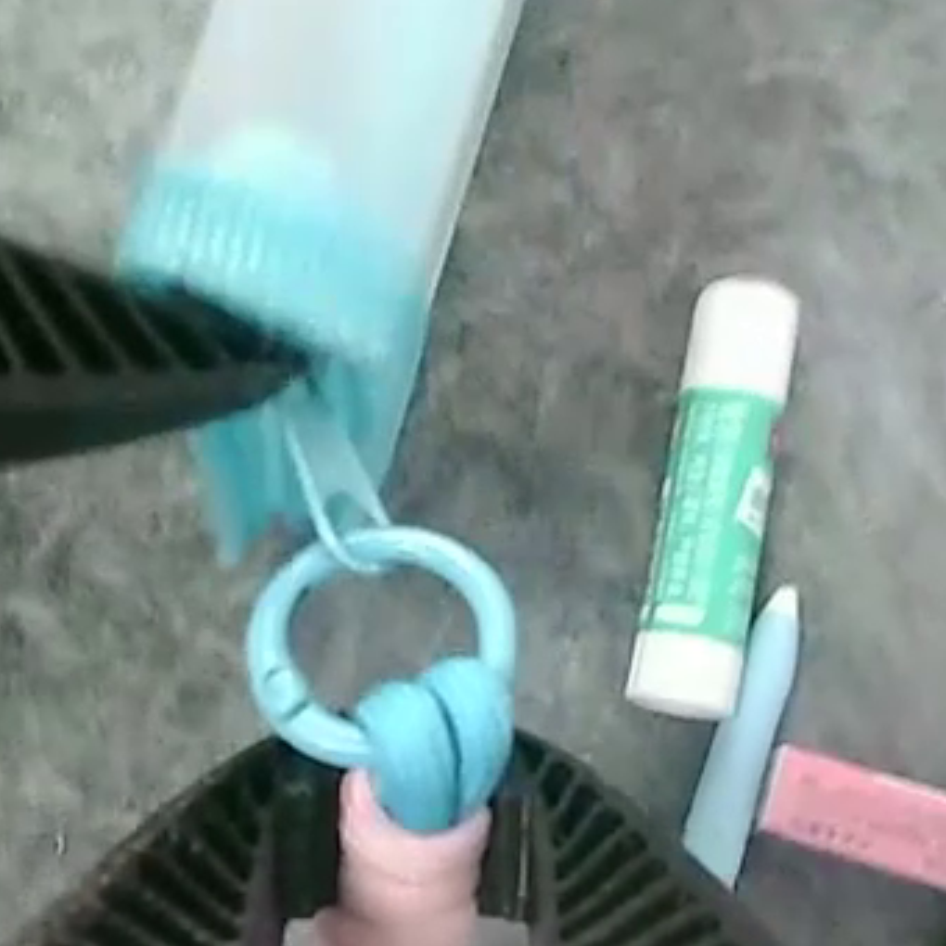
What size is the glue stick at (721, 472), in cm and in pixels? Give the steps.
Actual span ~ 8.3 cm
Edge pixels: (678, 713), (756, 280)
Apparent span = sqrt((756 - 678)**2 + (713 - 280)**2) = 440 px
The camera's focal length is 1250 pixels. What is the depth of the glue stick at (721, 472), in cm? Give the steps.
Distance = focal length * actual span / apparent span = 1250 * 8.3 / 440 = 23.6 cm
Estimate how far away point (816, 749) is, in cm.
24.0
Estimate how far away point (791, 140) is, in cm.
26.4
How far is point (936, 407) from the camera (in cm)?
25.8
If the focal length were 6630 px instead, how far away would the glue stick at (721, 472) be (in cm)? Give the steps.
Distance = focal length * actual span / apparent span = 6630 * 8.3 / 440 = 125.1 cm
